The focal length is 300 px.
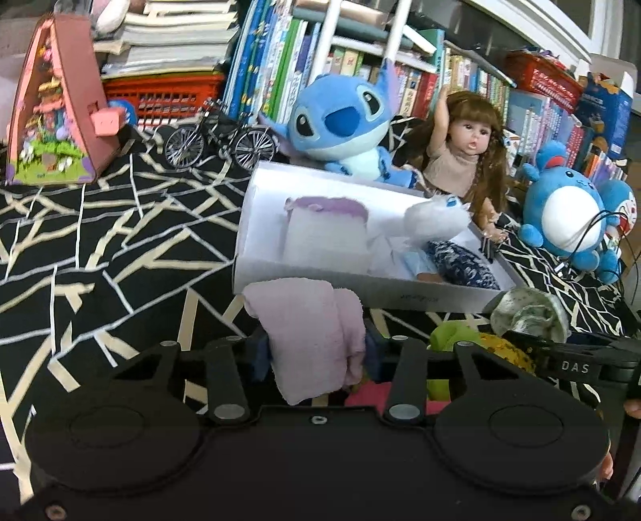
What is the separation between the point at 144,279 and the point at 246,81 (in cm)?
36.7

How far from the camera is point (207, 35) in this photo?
33.6 cm

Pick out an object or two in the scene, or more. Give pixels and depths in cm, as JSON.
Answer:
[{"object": "white box", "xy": [401, 291], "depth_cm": 23.6}, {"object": "pink towel", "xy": [309, 333], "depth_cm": 12.1}]

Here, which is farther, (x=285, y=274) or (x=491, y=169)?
(x=491, y=169)

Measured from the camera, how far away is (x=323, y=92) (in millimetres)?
361

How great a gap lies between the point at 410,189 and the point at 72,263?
44.0 cm

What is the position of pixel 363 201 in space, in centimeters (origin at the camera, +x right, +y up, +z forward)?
(6.2, 7.3, 41.2)

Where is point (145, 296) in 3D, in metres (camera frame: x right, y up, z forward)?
(-0.129, -0.032, 0.195)

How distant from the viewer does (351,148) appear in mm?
399

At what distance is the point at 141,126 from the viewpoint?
0.405m

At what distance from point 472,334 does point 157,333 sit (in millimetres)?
210

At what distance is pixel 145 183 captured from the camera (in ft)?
1.113

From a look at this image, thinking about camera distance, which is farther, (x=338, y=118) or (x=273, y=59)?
(x=273, y=59)

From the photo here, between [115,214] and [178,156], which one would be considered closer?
[115,214]

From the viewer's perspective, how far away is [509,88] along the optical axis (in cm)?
55.4

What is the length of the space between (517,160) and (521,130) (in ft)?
0.238

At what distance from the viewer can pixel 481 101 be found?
0.388 meters

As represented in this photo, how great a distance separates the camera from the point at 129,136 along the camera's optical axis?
38.7 centimetres
